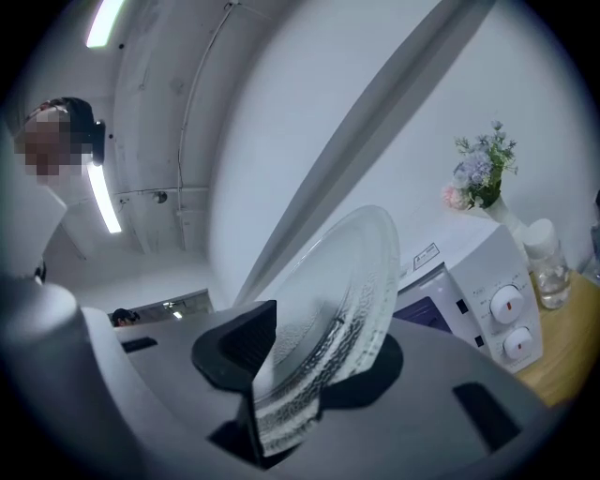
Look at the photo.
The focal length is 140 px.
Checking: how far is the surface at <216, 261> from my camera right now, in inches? Around 90.0 in.
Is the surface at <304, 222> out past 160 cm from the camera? nope
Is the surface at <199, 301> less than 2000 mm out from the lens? nope
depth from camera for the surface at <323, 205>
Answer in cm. 80.8 cm or so.
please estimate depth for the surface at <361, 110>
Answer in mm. Around 463 mm.
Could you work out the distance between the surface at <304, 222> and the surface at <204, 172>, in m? Approximately 1.918 m.
